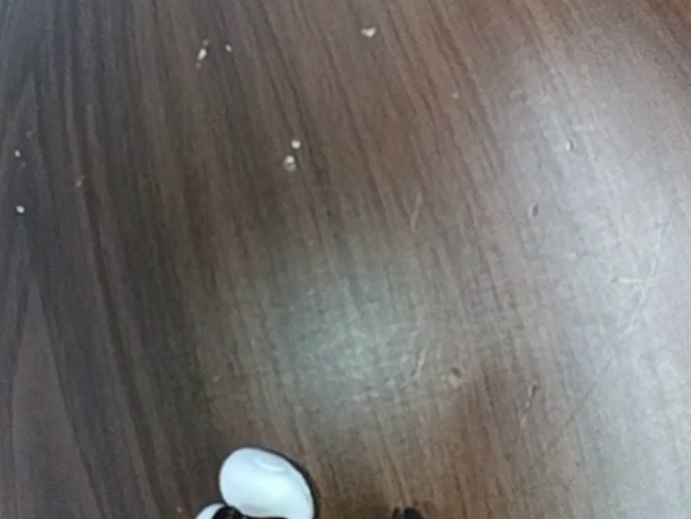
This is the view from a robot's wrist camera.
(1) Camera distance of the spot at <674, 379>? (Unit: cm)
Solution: 9.9 cm.
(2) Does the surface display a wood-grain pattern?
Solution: Yes, it does.
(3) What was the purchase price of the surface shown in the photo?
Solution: The purchase price cannot be determined from the photo.
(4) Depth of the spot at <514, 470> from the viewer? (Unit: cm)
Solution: 10.1 cm.
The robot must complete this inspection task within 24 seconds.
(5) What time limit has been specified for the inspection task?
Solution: The specified time limit is 24 seconds.
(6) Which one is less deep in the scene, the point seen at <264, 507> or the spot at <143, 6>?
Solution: The point seen at <264, 507>.
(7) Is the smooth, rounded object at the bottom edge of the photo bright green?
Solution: No, it is white.
